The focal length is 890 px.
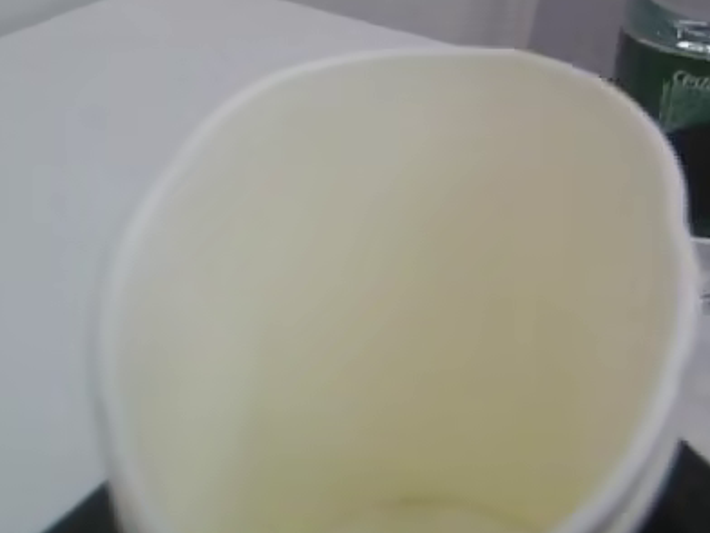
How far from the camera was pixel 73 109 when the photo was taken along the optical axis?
467mm

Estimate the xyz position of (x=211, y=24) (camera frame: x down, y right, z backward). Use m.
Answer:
(-0.160, -0.095, -0.589)

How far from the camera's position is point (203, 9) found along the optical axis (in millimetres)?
611

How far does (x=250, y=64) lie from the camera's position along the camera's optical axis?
1.775 feet

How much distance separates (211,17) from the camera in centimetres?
59.8

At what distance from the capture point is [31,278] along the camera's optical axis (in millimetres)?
346

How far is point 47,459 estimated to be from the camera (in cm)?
27.5

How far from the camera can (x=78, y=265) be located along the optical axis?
0.355 meters

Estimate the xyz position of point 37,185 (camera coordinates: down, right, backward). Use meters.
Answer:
(-0.036, -0.140, -0.402)

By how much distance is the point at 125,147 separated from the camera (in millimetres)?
439

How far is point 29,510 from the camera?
0.259 m
